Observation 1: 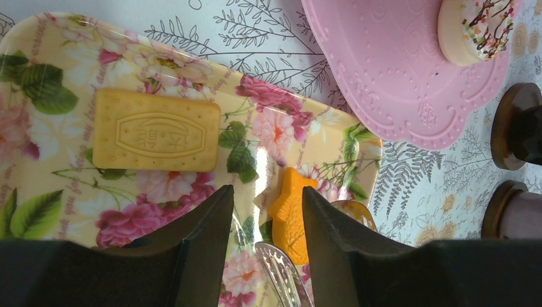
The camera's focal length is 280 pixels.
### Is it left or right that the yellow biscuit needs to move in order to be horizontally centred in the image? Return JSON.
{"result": "right"}

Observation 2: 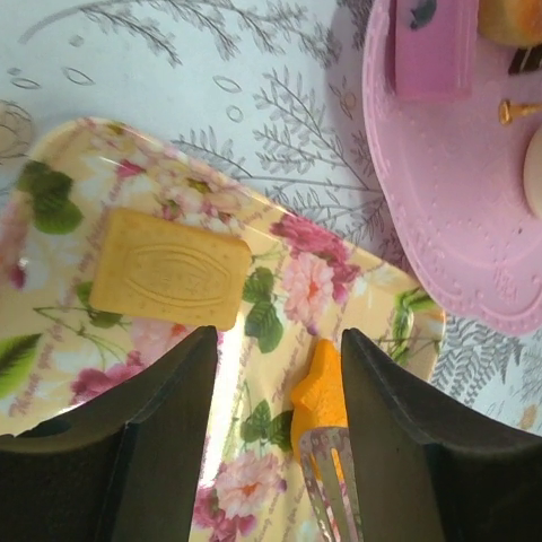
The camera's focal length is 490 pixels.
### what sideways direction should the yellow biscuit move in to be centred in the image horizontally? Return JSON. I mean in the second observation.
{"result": "right"}

